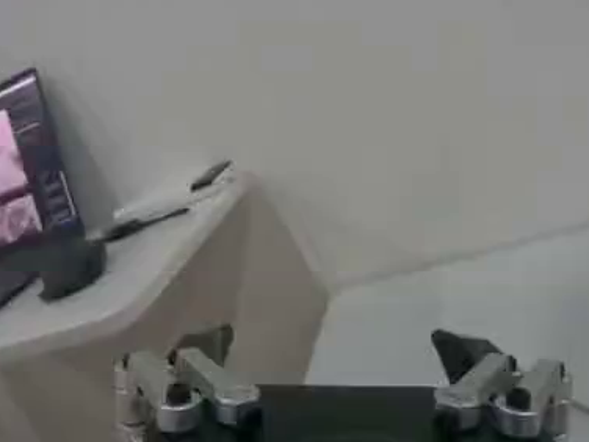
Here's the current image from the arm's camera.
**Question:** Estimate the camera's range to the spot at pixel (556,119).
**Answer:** 0.613 meters

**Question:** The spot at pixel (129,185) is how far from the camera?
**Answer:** 0.777 meters

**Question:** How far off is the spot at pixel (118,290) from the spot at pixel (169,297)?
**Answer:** 0.359 meters

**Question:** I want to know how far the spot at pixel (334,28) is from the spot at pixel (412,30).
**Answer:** 0.095 meters

